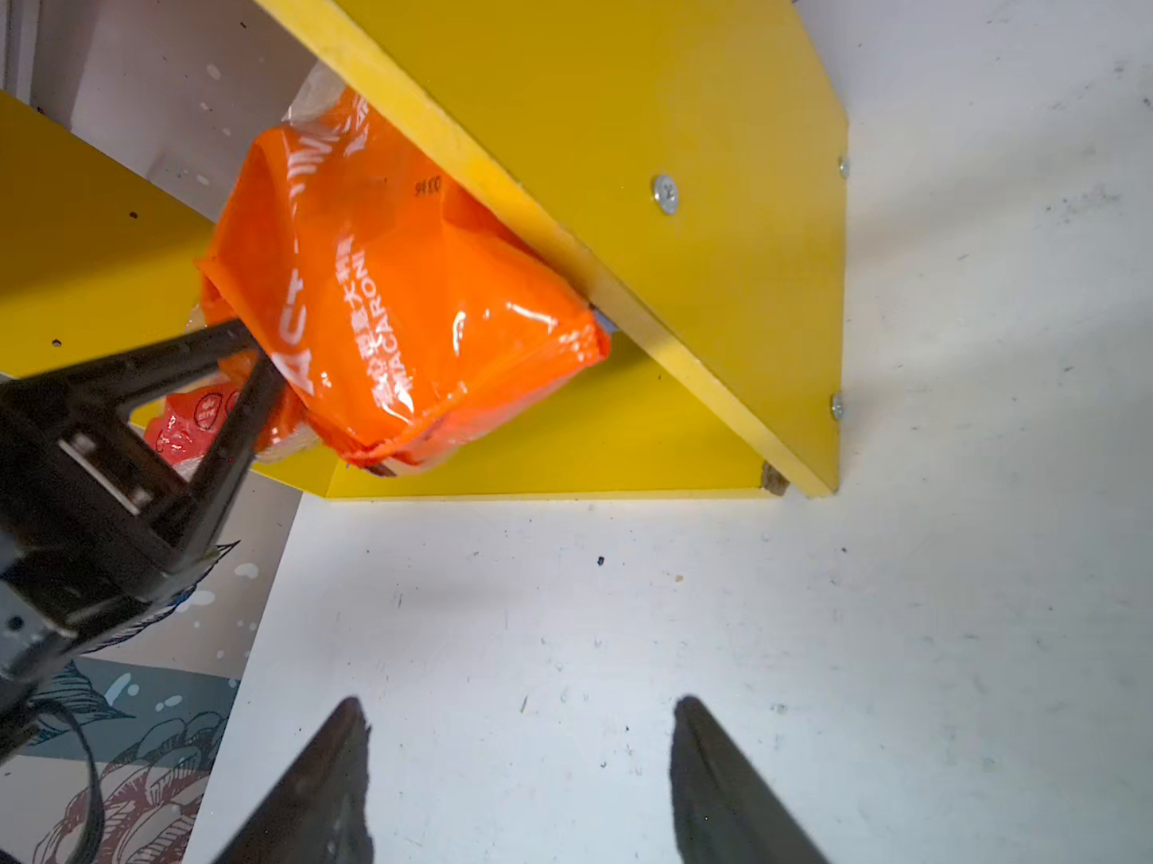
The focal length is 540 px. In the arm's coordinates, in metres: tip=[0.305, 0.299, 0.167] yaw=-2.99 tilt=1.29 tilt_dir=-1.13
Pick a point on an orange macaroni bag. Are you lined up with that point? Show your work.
Orange macaroni bag: at (404, 311)
Going straight down, the gripper lands at: (837, 802)
Error right in the image ≈ -0.017 m
Error up in the image ≈ 0.095 m
Image right, in the arm's axes = (cos(yaw), sin(yaw)) = (cos(-2.99), sin(-2.99)) = (-0.989, -0.151)
Image up, in the arm's axes = (-sin(yaw), cos(yaw)) = (0.151, -0.989)
Move = error right × image right + error up × image up = -0.017 × (-0.989, -0.151) + 0.095 × (0.151, -0.989) = (0.031, -0.091) m
Goal = tip + move = (0.305, 0.299) + (0.031, -0.091) = (0.336, 0.208) m
Distance to move = √(0.031² + (-0.091)²) = 0.096 m
Lined up (within 0.02 m)? 0.096 ≥ 0.02, so no
